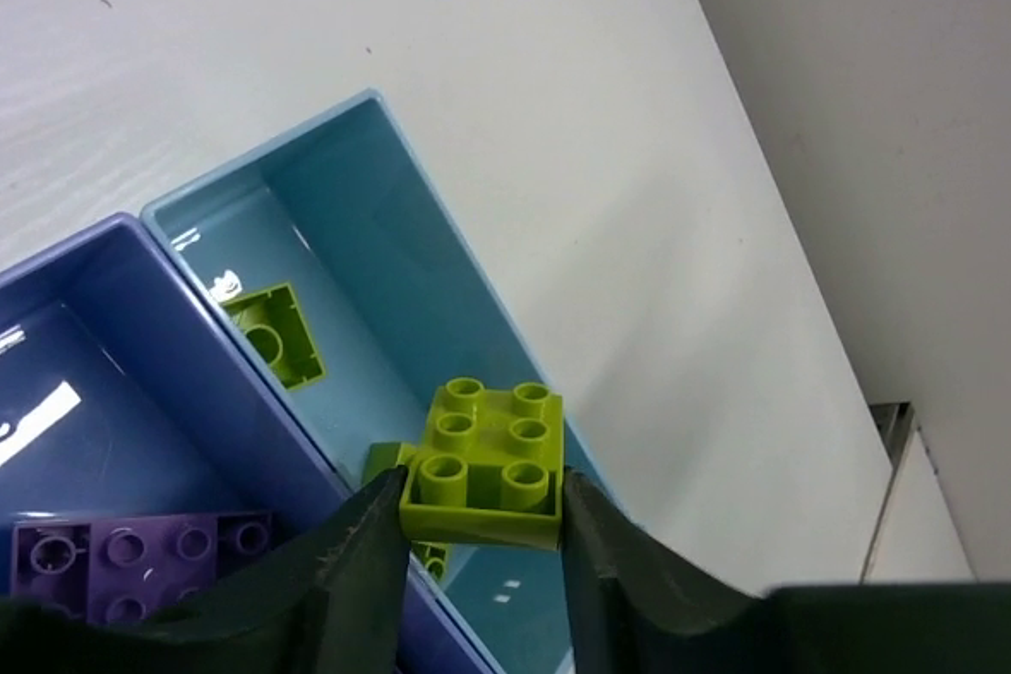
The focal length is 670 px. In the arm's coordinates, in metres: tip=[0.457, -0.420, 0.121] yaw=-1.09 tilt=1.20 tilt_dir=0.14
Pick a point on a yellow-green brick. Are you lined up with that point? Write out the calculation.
Yellow-green brick: pixel (487, 470)
Spot straight below the gripper: (483, 483)
Offset right in the image ≈ -0.005 m
Offset up in the image ≈ 0.001 m
Image right, in the arm's axes = (cos(yaw), sin(yaw)) = (cos(-1.09), sin(-1.09)) = (0.462, -0.887)
Image up, in the arm's axes = (-sin(yaw), cos(yaw)) = (0.887, 0.462)
Move = offset right × image right + offset up × image up = -0.005 × (0.462, -0.887) + 0.001 × (0.887, 0.462) = (-0.001, 0.005) m
Target = tip + move = (0.457, -0.420) + (-0.001, 0.005) = (0.456, -0.415) m
Distance to move = √((-0.001)² + 0.005²) = 0.005 m
Lined up (within 0.02 m)? 0.005 < 0.02, so yes
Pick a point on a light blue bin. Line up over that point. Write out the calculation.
Light blue bin: pixel (475, 280)
Spot straight below the gripper: (483, 483)
Offset right in the image ≈ 0.023 m
Offset up in the image ≈ 0.064 m
Image right, in the arm's axes = (cos(yaw), sin(yaw)) = (cos(-1.09), sin(-1.09)) = (0.462, -0.887)
Image up, in the arm's axes = (-sin(yaw), cos(yaw)) = (0.887, 0.462)
Move = offset right × image right + offset up × image up = 0.023 × (0.462, -0.887) + 0.064 × (0.887, 0.462) = (0.067, 0.009) m
Target = tip + move = (0.457, -0.420) + (0.067, 0.009) = (0.524, -0.411) m
Distance to move = √(0.067² + 0.009²) = 0.068 m
Lined up before the move (within 0.02 m)? 0.068 ≥ 0.02, so no
